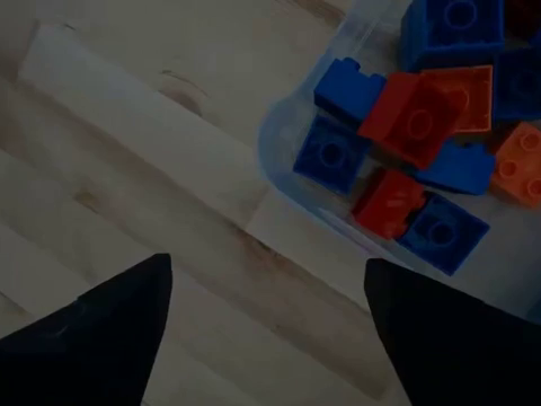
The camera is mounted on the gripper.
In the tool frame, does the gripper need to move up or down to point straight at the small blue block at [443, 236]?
down
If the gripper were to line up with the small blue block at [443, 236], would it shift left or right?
right
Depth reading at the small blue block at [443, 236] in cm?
18.8
